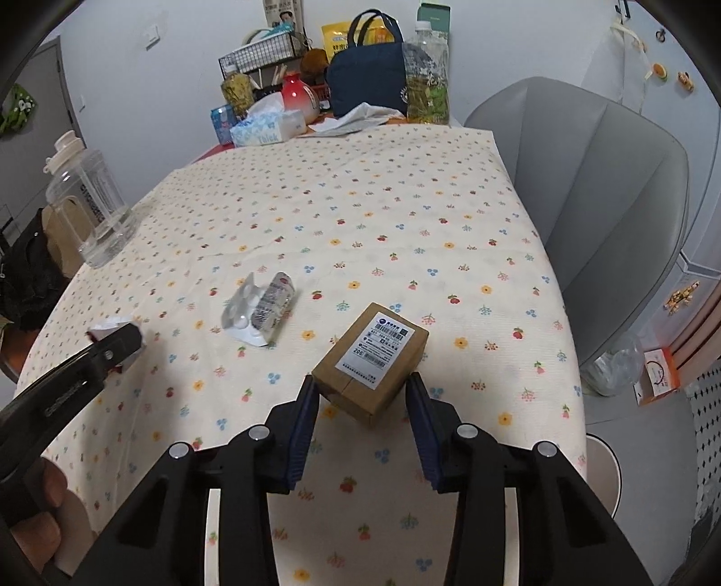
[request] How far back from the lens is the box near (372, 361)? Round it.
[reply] about 11 cm
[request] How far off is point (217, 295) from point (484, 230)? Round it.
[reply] about 22 cm
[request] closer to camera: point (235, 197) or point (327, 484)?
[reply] point (327, 484)
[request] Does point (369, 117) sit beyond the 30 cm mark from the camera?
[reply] yes
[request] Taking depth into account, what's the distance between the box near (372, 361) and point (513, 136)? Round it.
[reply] about 54 cm
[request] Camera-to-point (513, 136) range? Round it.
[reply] about 40 cm
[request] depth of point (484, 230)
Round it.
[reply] about 21 cm
